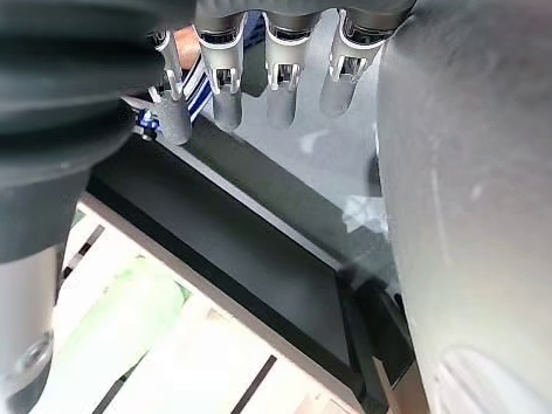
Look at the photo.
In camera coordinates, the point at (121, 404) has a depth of 49.3 centimeters.
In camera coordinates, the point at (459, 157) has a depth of 10.4 centimeters.
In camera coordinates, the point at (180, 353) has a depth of 50.4 centimeters.
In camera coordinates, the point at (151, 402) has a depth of 49.7 centimeters.
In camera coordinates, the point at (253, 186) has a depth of 85.3 centimeters.
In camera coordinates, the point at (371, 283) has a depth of 82.0 centimeters.
